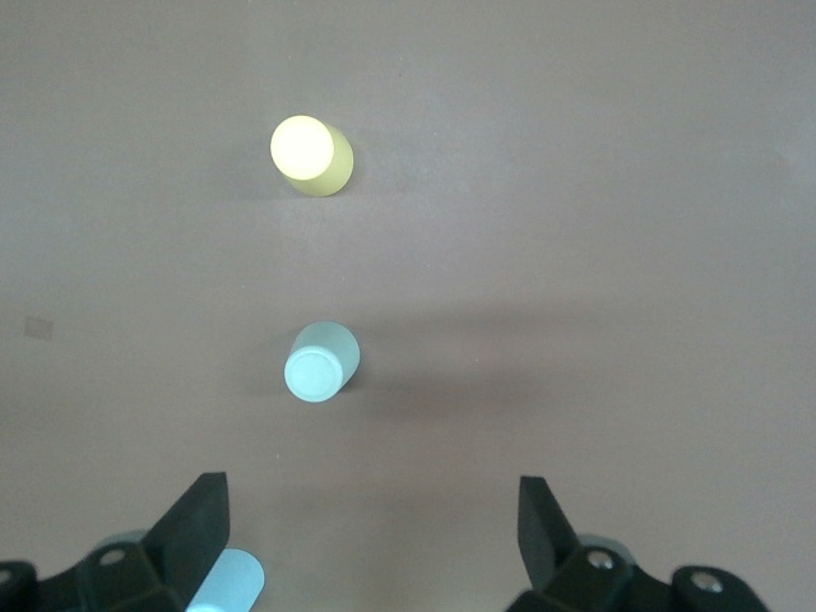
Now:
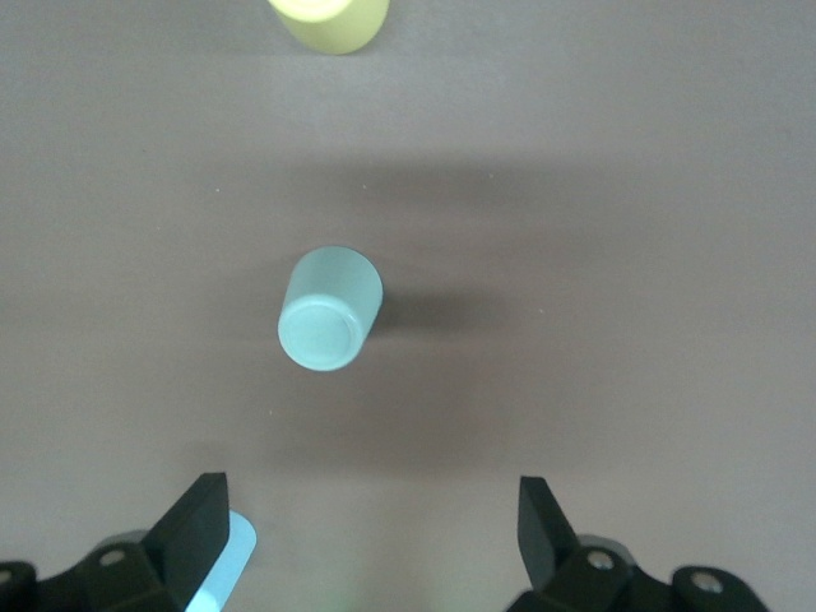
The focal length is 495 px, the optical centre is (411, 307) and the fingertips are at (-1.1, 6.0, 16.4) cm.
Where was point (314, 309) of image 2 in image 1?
[309, 356]
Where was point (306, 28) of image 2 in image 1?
[302, 183]
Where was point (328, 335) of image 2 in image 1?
[319, 375]
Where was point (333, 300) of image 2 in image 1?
[323, 349]
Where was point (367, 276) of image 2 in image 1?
[349, 340]
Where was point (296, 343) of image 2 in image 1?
[296, 381]
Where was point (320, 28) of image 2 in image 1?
[311, 182]
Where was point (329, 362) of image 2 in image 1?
[320, 395]
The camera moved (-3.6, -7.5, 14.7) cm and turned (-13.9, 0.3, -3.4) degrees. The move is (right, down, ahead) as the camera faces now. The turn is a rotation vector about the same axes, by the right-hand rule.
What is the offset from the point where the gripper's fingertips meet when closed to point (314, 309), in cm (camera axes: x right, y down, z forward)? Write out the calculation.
Same point in image 1: (309, 356)
Lens distortion: small
Corrected for the turn = (309, 356) rotated by (13.9, -0.3, 3.4) degrees = (306, 229)
Disparity in y = 229 - 309 = -80 px
Pixels from centre = 229 - 307 = -78 px
Depth = (focal length * move down - pixels from centre * move ahead) / disparity = (495 * (-7.5) - (-78) * 14.7) / (-80) = (-3712.5 - (-1146.6)) / (-80) = -2565.9 / (-80) = 32.1 cm
Right of the camera = (x - centre x) * depth / focal length = (314 - 411) * 32.1 / 495 = -6.3 cm
Down from the camera = (y - centre y) * depth / focal length = (309 - 307) * 32.1 / 495 = 0.1 cm
From the fingertips = (right, down, depth) - fingertips = (-6.3, 0.1, 32.1) - (-1.1, 6.0, 16.4) = (-5.2, -5.9, 15.7) cm
Would closing now pinch that exact spot? no
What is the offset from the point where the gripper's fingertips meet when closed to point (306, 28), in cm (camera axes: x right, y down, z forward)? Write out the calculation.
Same point in image 1: (302, 183)
Lens distortion: small
Corrected for the turn = (302, 183) rotated by (13.9, -0.3, 3.4) degrees = (300, 37)
Disparity in y = 37 - 28 = 9 px, too small to triangulate
Depth by eye ≈ 27.1 cm
Right of the camera ≈ -5.8 cm
Down from the camera ≈ -15.5 cm
From the fingertips = (right, down, depth) - fingertips = (-5.8, -15.5, 27.1) - (-1.1, 6.0, 16.4) = (-4.7, -21.5, 10.7) cm
Would closing now pinch that exact spot? no
